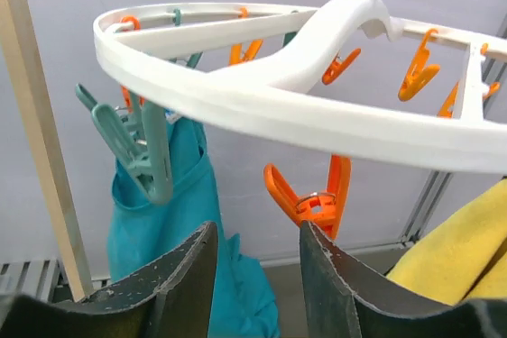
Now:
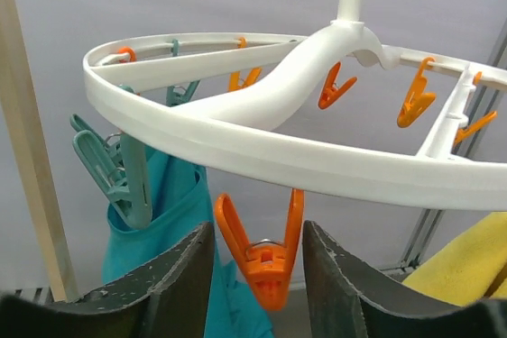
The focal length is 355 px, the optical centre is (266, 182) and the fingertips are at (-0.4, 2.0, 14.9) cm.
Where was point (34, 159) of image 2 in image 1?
[45, 129]
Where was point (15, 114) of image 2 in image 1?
[26, 82]
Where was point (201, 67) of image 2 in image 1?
[213, 36]
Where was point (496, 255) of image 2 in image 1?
[502, 224]
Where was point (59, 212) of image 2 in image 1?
[68, 183]
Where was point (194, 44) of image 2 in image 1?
[195, 14]
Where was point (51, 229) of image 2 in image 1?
[61, 200]
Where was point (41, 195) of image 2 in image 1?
[52, 165]
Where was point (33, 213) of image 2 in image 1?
[45, 183]
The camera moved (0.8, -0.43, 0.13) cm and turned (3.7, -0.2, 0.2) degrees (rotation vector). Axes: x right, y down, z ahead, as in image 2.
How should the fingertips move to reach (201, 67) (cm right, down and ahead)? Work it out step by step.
Same point in image 1: (213, 36)
Lens distortion: small
With the camera's turn undone = (213, 36) rotated by (-3.7, 0.2, -0.2) degrees = (215, 62)
Shift in x = 215 - 201 = 14 px
Pixels from centre = 215 - 266 = -51 px
Depth = (focal length × move right - pixels from centre × move ahead) / shift = (355 × 0.8 - (-51) × 0.13) / 14 = (284 - (-6.63)) / 14 = 290.63 / 14 = 20.8 cm
Right of the camera = (x - centre x) × depth / focal length = (201 - 266) × 20.8 / 355 = -3.8 cm
Down from the camera = (y - centre y) × depth / focal length = (67 - 182) × 20.8 / 355 = -6.7 cm
From the fingertips = (right, down, depth) - fingertips = (-3.8, -6.7, 20.8) - (-0.4, 2.0, 14.9) = (-3.4, -8.7, 5.9) cm
Between the fingers? no
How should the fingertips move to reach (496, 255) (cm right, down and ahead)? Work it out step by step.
Same point in image 1: (502, 224)
Lens distortion: small
With the camera's turn undone = (502, 224) rotated by (-3.7, 0.2, -0.2) degrees = (506, 247)
Shift in x = 506 - 496 = 10 px
Pixels from centre = 506 - 266 = 240 px
Depth = (focal length × move right - pixels from centre × move ahead) / shift = (355 × 0.8 - 240 × 0.13) / 10 = (284 - 31.2) / 10 = 252.8 / 10 = 25.3 cm
Right of the camera ≈ 16.6 cm
Down from the camera ≈ 5.3 cm
From the fingertips = (right, down, depth) - fingertips = (16.6, 5.3, 25.3) - (-0.4, 2.0, 14.9) = (17.0, 3.3, 10.4) cm
Between the fingers? no
